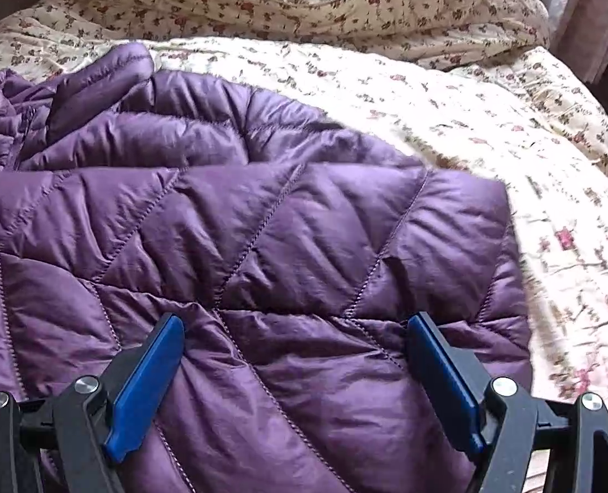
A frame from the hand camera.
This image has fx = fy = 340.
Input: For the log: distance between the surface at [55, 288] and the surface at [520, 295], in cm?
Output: 19.9 cm.
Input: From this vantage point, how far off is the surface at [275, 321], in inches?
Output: 4.6 in.
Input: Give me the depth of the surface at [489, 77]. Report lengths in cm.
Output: 60.3 cm.
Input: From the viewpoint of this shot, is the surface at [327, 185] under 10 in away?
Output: Yep.
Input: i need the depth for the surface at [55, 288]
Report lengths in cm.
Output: 11.0 cm.
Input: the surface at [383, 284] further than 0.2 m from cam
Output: Nope.
